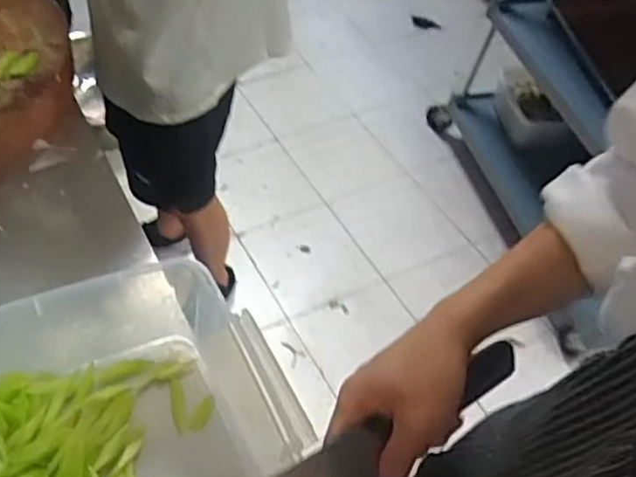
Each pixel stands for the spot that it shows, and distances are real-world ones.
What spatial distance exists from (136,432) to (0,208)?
15.64 inches

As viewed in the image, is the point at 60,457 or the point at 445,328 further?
the point at 60,457

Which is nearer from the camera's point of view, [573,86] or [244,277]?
[244,277]

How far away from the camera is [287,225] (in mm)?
1814

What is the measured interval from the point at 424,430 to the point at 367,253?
55.03 inches

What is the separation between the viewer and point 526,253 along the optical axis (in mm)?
473

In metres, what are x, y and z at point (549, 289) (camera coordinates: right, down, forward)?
(0.151, 0.033, 0.466)

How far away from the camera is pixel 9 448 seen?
1.857 ft

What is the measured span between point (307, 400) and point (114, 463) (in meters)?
0.94

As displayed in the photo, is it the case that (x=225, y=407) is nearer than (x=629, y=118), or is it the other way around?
(x=629, y=118)

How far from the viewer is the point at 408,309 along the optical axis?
1.74 m

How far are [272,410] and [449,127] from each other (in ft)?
5.70

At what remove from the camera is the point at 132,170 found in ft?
3.81

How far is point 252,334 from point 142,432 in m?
0.17

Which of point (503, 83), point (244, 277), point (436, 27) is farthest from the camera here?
point (436, 27)

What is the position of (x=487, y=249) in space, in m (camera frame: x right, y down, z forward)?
(0.473, 0.027, 1.956)

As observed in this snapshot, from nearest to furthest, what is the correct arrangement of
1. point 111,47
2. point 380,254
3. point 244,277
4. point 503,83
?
1. point 111,47
2. point 244,277
3. point 380,254
4. point 503,83

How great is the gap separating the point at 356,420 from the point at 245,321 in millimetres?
176

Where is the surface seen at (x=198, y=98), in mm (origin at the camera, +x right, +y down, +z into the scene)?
(-198, -233, 994)

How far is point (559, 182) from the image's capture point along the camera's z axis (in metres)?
0.51

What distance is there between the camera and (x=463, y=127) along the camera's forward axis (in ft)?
7.13

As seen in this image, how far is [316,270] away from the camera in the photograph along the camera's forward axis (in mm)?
1752

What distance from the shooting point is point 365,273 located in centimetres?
178.4
